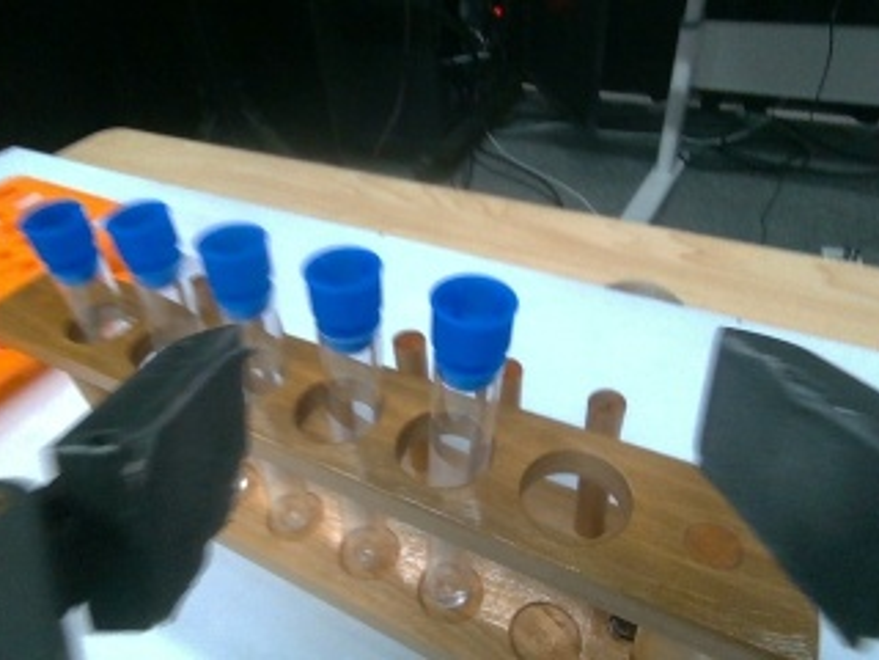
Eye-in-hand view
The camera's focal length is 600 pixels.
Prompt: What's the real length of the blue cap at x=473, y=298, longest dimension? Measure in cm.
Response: ~2.2 cm

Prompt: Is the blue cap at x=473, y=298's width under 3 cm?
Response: Yes

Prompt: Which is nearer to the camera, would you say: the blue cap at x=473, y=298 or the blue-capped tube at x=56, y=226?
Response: The blue cap

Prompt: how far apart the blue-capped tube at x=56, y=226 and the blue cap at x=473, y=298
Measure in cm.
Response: ~11.2 cm

